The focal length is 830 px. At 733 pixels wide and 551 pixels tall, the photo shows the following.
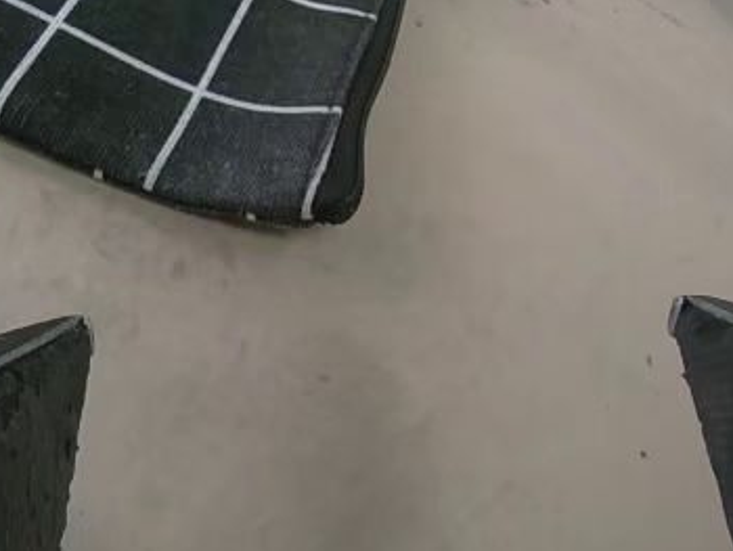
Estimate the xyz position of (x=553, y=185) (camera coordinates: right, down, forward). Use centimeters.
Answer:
(4.4, -2.1, 19.9)

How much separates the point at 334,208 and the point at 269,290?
0.067 feet

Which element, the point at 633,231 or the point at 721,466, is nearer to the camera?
the point at 721,466

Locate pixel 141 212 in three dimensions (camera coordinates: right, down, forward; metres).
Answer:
(-0.043, -0.012, 0.158)

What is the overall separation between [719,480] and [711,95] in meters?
0.176

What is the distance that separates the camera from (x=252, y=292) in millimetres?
156

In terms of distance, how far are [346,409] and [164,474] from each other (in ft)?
0.113

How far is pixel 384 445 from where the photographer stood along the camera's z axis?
146mm

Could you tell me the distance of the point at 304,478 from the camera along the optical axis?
0.138m

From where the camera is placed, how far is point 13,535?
0.234 ft

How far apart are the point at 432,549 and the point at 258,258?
0.063 metres

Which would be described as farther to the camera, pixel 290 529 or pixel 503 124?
pixel 503 124

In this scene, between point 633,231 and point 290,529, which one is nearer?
point 290,529

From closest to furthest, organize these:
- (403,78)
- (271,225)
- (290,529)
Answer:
(290,529)
(271,225)
(403,78)

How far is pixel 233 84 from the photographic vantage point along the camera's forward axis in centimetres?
17.3

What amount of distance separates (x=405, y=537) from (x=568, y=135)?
116 millimetres

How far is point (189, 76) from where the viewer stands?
0.562ft

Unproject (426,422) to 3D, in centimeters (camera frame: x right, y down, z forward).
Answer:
(1.1, 2.7, 15.1)

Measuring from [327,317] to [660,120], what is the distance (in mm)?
120

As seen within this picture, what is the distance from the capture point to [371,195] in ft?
0.590

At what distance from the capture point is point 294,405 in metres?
0.145

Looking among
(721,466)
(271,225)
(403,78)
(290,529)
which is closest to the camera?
(721,466)

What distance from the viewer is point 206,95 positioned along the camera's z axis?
0.170 m
